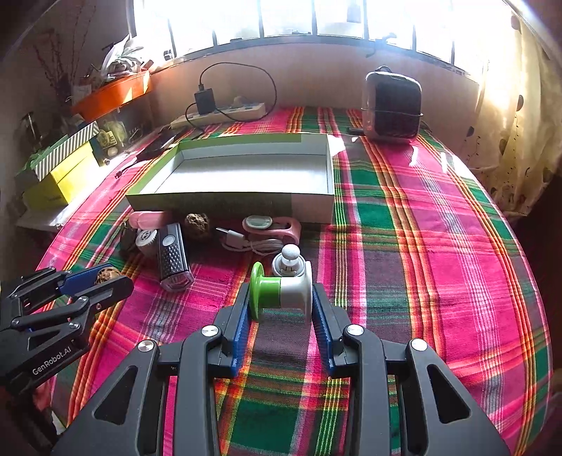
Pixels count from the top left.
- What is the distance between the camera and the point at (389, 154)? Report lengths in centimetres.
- 30.6 cm
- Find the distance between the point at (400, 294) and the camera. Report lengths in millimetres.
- 147 mm
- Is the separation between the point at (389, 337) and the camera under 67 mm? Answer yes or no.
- No
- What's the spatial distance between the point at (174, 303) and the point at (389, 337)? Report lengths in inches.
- 6.6 in
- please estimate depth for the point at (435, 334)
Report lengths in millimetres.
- 119 mm
